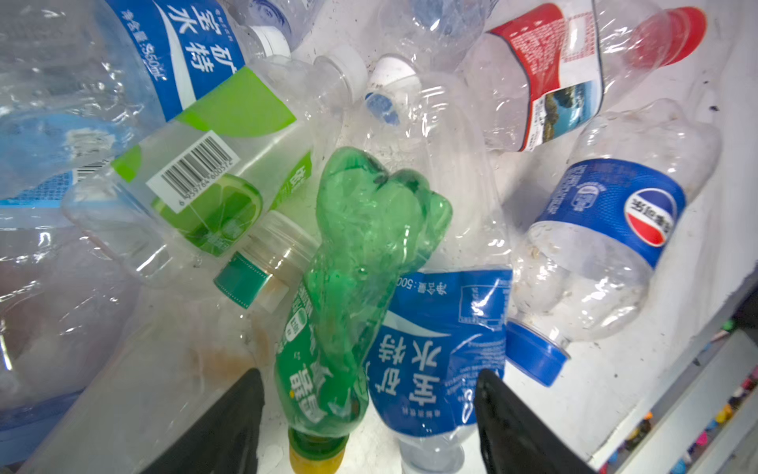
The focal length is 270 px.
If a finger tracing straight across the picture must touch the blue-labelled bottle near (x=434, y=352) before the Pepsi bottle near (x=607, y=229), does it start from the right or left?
left
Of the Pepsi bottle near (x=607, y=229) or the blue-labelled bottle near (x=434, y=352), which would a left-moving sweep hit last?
the blue-labelled bottle
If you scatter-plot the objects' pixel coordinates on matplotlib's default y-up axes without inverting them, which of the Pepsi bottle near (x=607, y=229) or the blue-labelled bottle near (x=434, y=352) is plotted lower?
the Pepsi bottle
